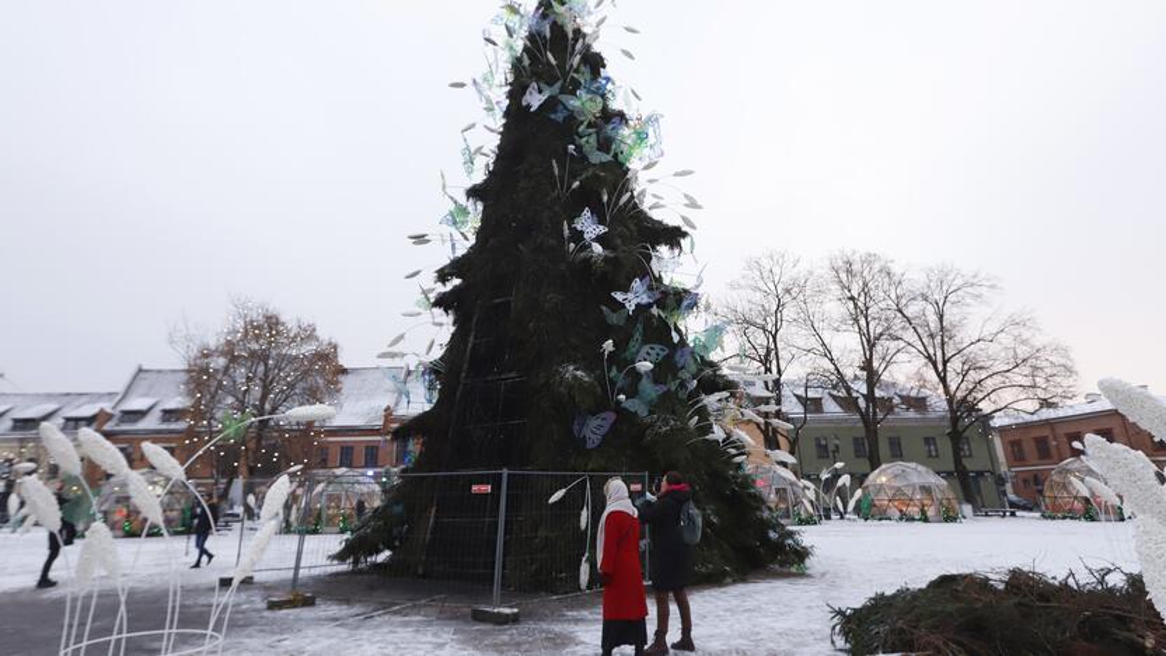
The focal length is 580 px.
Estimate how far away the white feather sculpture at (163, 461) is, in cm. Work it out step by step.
Endpoints: (143, 441), (184, 481)
Actual span ≈ 22.7 cm
Apparent span = sqrt((184 - 143)^2 + (481 - 441)^2) = 57 px
Distance from the camera = focal length * actual span / apparent span = 580 * 22.7 / 57 = 231.0 cm
